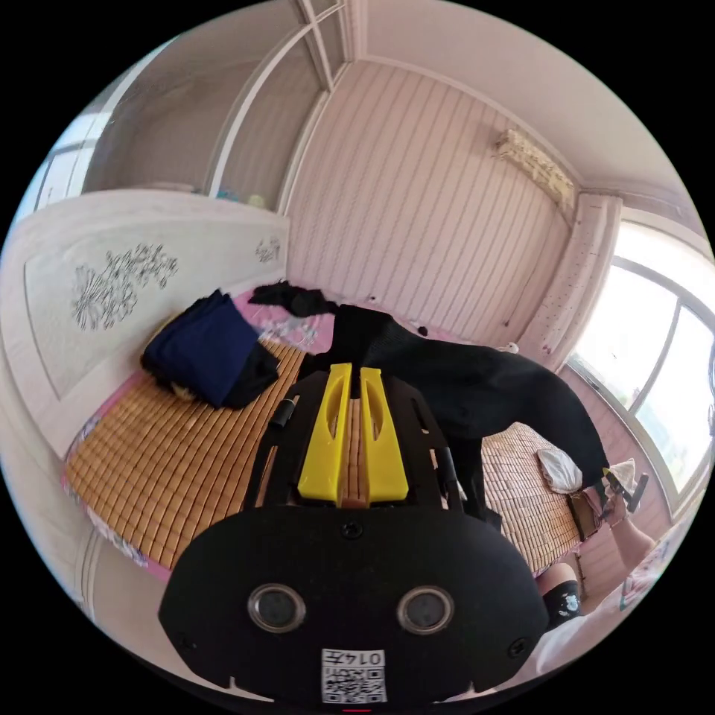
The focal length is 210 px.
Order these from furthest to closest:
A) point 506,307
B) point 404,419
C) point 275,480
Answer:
point 506,307 > point 404,419 > point 275,480

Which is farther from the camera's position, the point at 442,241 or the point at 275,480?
the point at 442,241

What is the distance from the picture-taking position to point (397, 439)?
0.257ft

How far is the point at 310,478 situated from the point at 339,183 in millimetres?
1951

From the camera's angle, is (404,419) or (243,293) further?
(243,293)

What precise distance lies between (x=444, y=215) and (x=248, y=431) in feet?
6.47

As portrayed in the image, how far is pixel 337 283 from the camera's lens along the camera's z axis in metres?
1.78

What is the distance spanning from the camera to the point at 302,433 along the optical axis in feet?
0.26

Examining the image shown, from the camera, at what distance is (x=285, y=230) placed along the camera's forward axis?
1.41m

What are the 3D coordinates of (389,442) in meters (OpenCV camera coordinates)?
(0.011, 0.030, 0.076)

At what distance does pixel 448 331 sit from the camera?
78.04 inches

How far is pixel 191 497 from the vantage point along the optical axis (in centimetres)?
27.8

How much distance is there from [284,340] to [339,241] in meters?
1.17

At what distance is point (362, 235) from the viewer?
1.55 meters

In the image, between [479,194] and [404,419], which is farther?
[479,194]

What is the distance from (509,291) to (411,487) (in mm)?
2344

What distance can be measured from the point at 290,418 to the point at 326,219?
186.7 cm

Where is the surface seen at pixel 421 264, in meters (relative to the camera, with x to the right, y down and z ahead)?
(0.531, -0.865, 1.665)

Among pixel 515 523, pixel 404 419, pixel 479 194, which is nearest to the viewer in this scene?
pixel 404 419

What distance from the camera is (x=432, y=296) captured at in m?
1.82

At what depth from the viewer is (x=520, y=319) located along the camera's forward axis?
185.6 cm

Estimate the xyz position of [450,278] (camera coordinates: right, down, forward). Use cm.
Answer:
(82.3, -77.9, 170.8)

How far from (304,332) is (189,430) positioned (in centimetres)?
70.5
